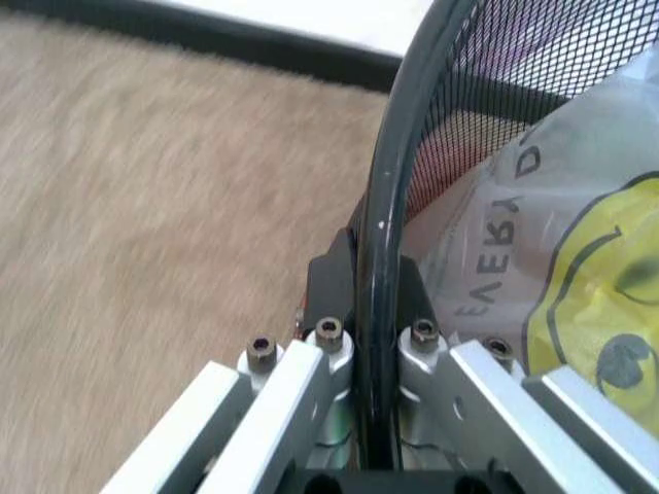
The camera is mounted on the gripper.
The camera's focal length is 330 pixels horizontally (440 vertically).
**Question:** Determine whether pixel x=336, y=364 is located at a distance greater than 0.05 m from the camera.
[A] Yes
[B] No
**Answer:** [A]

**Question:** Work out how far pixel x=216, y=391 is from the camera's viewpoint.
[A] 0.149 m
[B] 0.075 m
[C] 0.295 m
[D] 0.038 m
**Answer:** [B]

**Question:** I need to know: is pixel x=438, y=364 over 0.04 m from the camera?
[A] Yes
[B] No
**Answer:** [A]

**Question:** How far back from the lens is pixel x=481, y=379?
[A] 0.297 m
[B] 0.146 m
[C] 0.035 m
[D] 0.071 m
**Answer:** [D]

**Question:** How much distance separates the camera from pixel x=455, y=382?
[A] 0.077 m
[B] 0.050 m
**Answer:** [A]

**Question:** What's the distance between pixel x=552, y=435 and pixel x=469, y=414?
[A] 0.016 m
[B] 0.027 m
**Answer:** [A]

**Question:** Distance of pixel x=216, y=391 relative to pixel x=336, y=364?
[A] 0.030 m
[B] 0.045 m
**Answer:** [A]

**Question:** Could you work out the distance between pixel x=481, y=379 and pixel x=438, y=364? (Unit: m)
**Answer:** 0.013 m.

